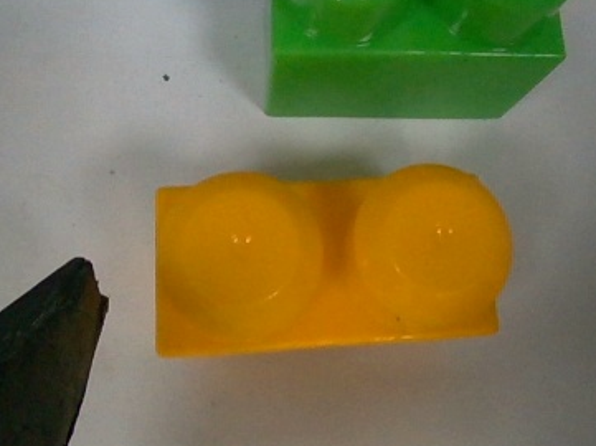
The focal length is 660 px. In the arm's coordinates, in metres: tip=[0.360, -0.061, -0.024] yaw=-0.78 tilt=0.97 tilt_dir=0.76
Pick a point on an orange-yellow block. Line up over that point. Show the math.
Orange-yellow block: at (273, 265)
Spot straight below the gripper: (369, 283)
Gap right in the image: about -0.015 m
Gap up in the image: about 0.001 m
Image right, in the arm's axes = (cos(yaw), sin(yaw)) = (cos(-0.78), sin(-0.78)) = (0.711, -0.703)
Image up, in the arm's axes = (-sin(yaw), cos(yaw)) = (0.703, 0.711)
Move = gap right * image right + gap up * image up = -0.015 * (0.711, -0.703) + 0.001 * (0.703, 0.711) = (-0.010, 0.011) m
Target = tip + move = (0.360, -0.061) + (-0.010, 0.011) = (0.350, -0.050) m
Distance to move = sqrt((-0.010)^2 + 0.011^2) = 0.015 m
Already lined up (within 0.02 m)? 0.015 < 0.02, so yes
